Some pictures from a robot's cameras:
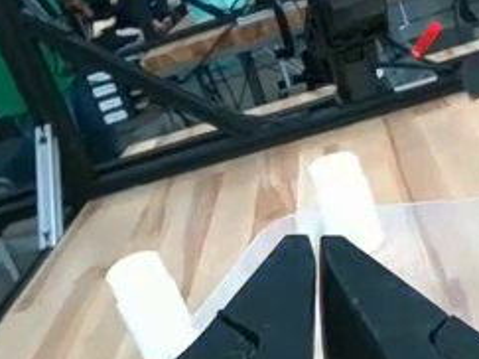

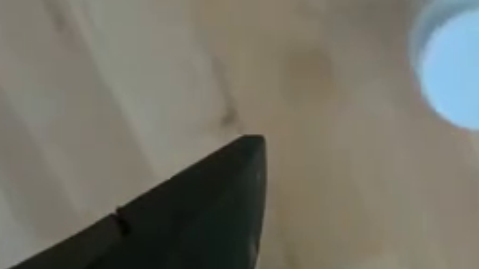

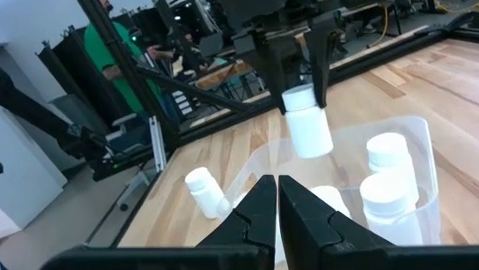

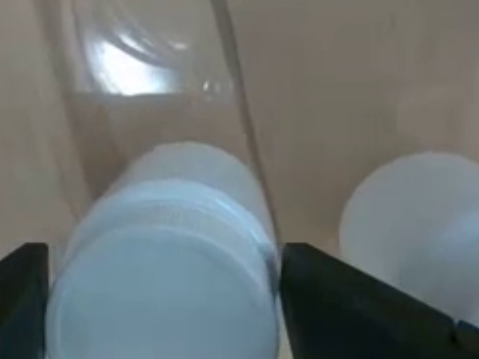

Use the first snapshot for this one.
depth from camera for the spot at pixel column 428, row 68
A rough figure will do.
745 millimeters
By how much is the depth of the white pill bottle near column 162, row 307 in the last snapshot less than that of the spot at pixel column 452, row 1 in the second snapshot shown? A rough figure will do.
75 millimeters
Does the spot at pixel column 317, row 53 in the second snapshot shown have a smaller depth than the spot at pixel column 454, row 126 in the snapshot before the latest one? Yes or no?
Yes
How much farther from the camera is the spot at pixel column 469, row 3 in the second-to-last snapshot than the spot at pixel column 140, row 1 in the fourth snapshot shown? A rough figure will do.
3307 millimeters
